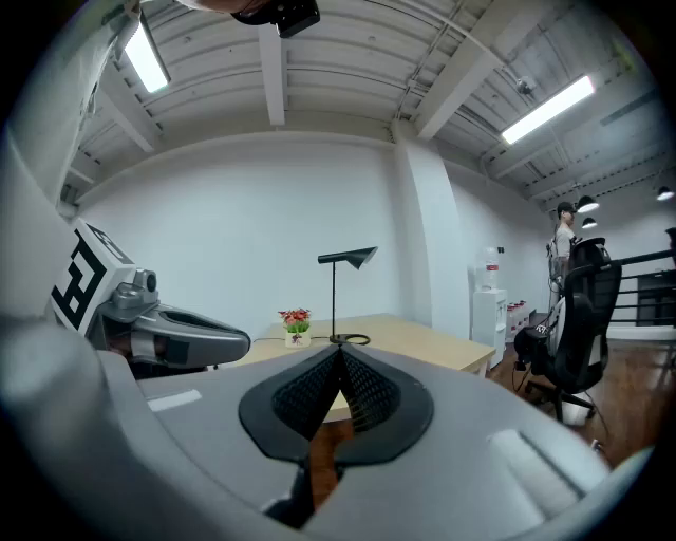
**How much distance lies between point (x=218, y=156) and point (x=421, y=297), point to point? Report lengths in meters.**
About 2.48 meters.

**Find which of the lamp @ (x=350, y=257) and point (x=453, y=230) lies farther from the camera.**
Point (x=453, y=230).

**Kindly provide the distance between point (x=453, y=230) and point (x=365, y=229). Report lengths in meters.**
About 0.89 meters.

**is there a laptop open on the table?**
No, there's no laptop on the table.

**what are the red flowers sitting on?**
a light wood table

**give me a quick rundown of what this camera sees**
A wide fisheye view of a white-walled room with exposed ceiling beams and bright strip lights. Gripper jaws fill the foreground, with a light wood table behind them holding a black lamp and a small pot of red flowers. On the right there's a black office chair, a water dispenser and a person in a dark cap.

**So how far is point (x=467, y=320) from the lamp @ (x=350, y=257)? Report lengths in meters.**
About 1.43 meters.

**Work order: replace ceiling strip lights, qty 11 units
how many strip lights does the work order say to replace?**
The work order says to replace 11 units.

